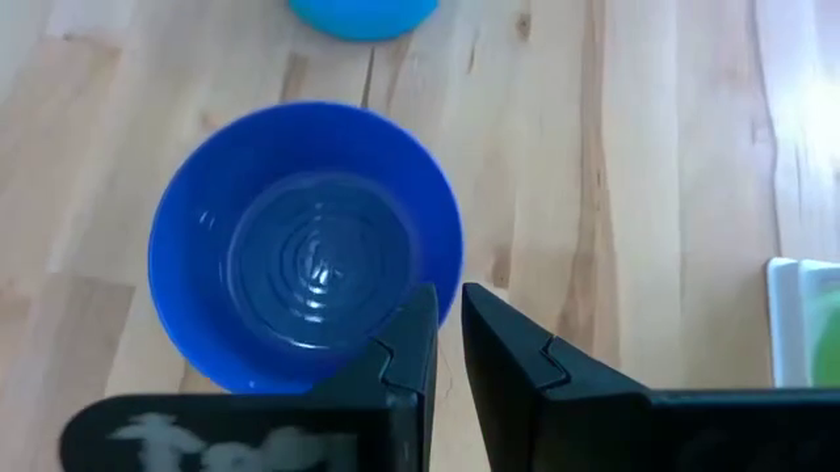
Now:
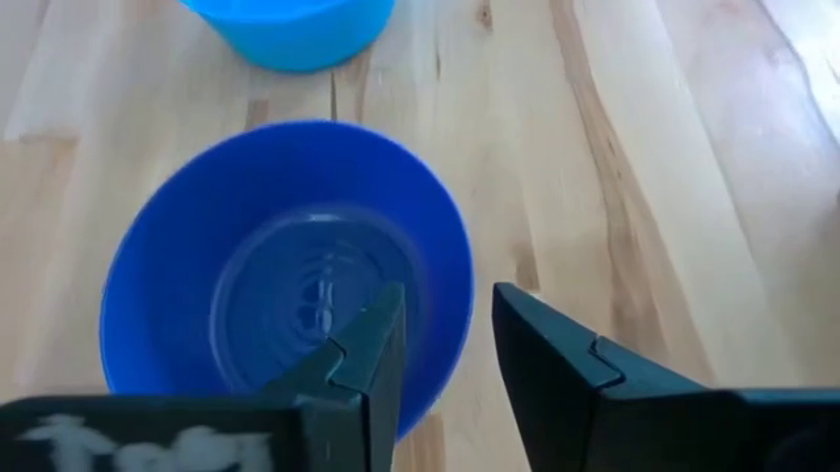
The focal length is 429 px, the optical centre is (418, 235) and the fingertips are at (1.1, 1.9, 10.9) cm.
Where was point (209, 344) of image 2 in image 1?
[226, 278]
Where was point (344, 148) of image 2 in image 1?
[367, 135]
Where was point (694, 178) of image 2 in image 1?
[658, 222]
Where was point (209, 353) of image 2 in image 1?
[225, 286]
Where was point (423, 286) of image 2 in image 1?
[415, 262]
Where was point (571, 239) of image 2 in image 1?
[545, 248]
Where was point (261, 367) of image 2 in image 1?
[268, 304]
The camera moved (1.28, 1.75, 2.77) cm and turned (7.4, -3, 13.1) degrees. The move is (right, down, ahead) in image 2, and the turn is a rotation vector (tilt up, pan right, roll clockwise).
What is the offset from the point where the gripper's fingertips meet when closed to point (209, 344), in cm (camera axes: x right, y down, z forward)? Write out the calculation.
In image 1: (226, 278)
Lens distortion: small
Corrected for the turn = (226, 278) rotated by (-7.4, 3, -13.1) degrees = (268, 374)
Parallax in x = 268 - 209 = 59 px
Pixels from centre = 268 - 418 = -150 px
Depth = (focal length * move right - pixels from centre * move ahead) / parallax = (429 * 1.28 - (-150) * 2.77) / 59 = (549.12 - (-415.5)) / 59 = 964.62 / 59 = 16.3 cm
Right of the camera = (x - centre x) * depth / focal length = (209 - 418) * 16.3 / 429 = -7.9 cm
Down from the camera = (y - centre y) * depth / focal length = (344 - 235) * 16.3 / 429 = 4.1 cm
Offset = (right, down, depth) - fingertips = (-7.9, 4.1, 16.3) - (1.1, 1.9, 10.9) = (-9.0, 2.2, 5.4) cm
Between the fingers? no
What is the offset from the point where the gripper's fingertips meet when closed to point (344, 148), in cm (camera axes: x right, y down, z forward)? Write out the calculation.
In image 1: (367, 135)
Lens distortion: small
Corrected for the turn = (367, 135) rotated by (-7.4, 3, -13.1) degrees = (376, 203)
Parallax in y = 203 - 148 = 55 px
Pixels from centre = 203 - 235 = -32 px
Depth = (focal length * move down - pixels from centre * move ahead) / parallax = (429 * 1.75 - (-32) * 2.77) / 55 = (750.75 - (-88.64)) / 55 = 839.39 / 55 = 15.3 cm
Right of the camera = (x - centre x) * depth / focal length = (344 - 418) * 15.3 / 429 = -2.6 cm
Down from the camera = (y - centre y) * depth / focal length = (148 - 235) * 15.3 / 429 = -3.1 cm
Offset = (right, down, depth) - fingertips = (-2.6, -3.1, 15.3) - (1.1, 1.9, 10.9) = (-3.7, -5.0, 4.4) cm
Between the fingers? no
